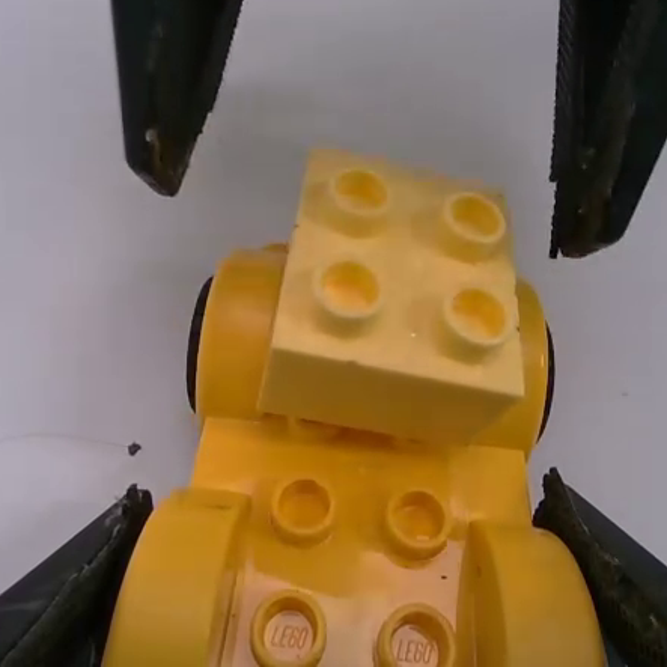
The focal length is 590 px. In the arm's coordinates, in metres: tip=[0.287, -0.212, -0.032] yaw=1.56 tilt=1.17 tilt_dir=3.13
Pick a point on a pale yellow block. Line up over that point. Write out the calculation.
Pale yellow block: at (390, 306)
Going straight down, the gripper lands at: (330, 524)
Error right in the image ≈ 0.008 m
Error up in the image ≈ 0.016 m
Image right, in the arm's axes = (cos(yaw), sin(yaw)) = (cos(1.56), sin(1.56)) = (0.011, 1.000)
Image up, in the arm's axes = (-sin(yaw), cos(yaw)) = (-1.000, 0.011)
Move = error right * image right + error up * image up = 0.008 * (0.011, 1.000) + 0.016 * (-1.000, 0.011) = (-0.016, 0.008) m
Goal = tip + move = (0.287, -0.212) + (-0.016, 0.008) = (0.271, -0.204) m
Length of the move = sqrt((-0.016)^2 + 0.008^2) = 0.018 m
Lined up to begin with (within 0.02 m)? 0.018 < 0.02, so yes
